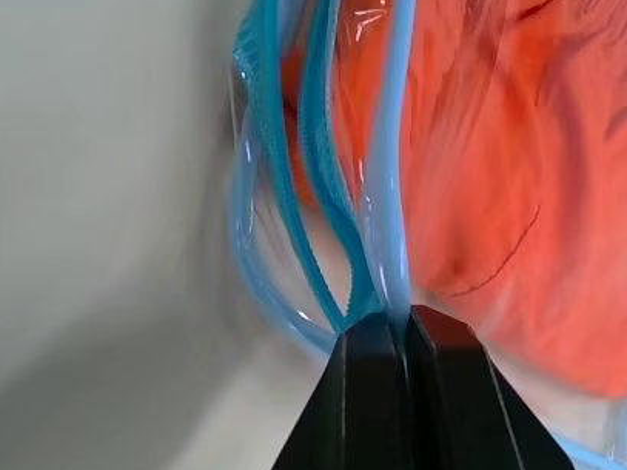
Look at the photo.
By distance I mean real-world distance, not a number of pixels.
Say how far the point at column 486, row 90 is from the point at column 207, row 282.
0.088 metres

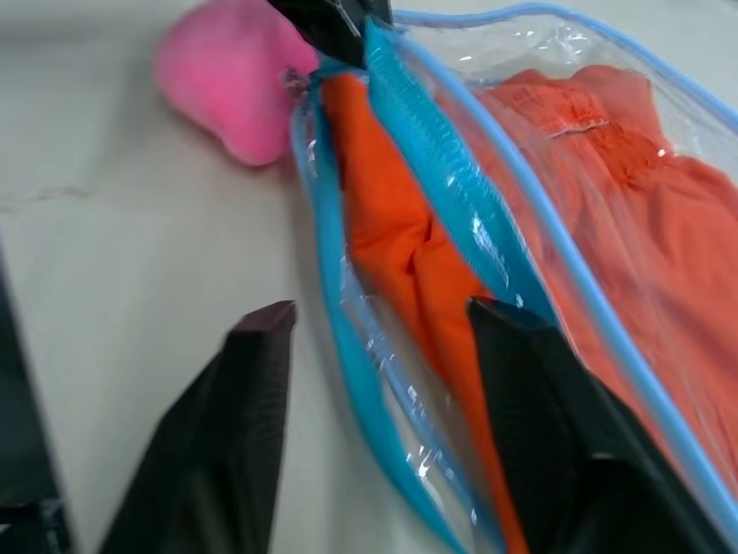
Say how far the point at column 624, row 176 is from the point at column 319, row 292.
0.159 metres

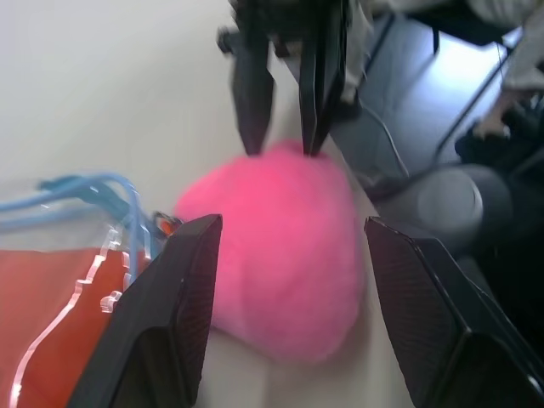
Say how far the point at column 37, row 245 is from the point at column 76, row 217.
0.024 metres

